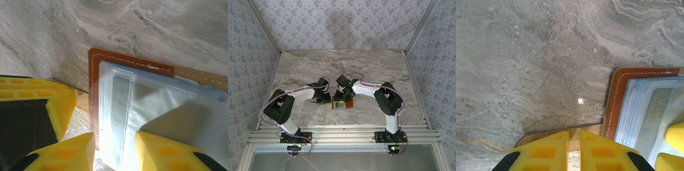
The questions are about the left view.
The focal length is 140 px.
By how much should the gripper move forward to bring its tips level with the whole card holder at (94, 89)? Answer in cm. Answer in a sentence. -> In the gripper's forward direction, the gap from the tips to the whole card holder at (94, 89) measures 2.7 cm.
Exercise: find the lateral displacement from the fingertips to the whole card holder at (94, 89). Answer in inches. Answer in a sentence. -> The lateral offset of the whole card holder at (94, 89) from the gripper fingertips is 0.7 in left.
